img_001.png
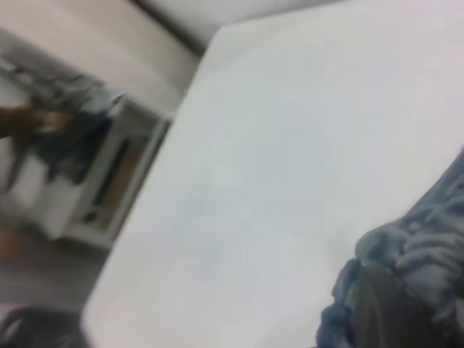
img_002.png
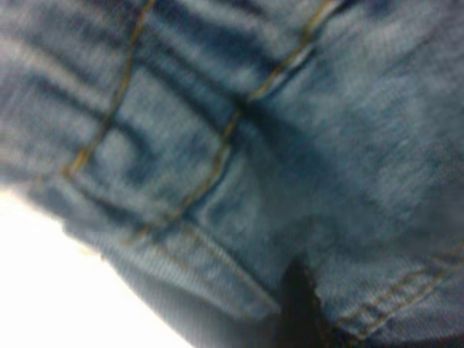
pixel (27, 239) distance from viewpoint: 16.4 cm
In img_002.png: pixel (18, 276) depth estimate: 17.1 cm
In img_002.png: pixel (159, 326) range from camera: 17.1 cm
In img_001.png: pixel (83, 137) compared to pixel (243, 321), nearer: Pixel (243, 321)
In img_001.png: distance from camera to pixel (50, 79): 188.6 cm
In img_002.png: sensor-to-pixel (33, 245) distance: 16.5 cm
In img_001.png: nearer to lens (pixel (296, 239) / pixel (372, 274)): Pixel (372, 274)
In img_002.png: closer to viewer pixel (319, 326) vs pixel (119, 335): Pixel (319, 326)
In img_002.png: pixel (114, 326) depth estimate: 17.4 cm
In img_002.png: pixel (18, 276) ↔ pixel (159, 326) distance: 5.8 cm
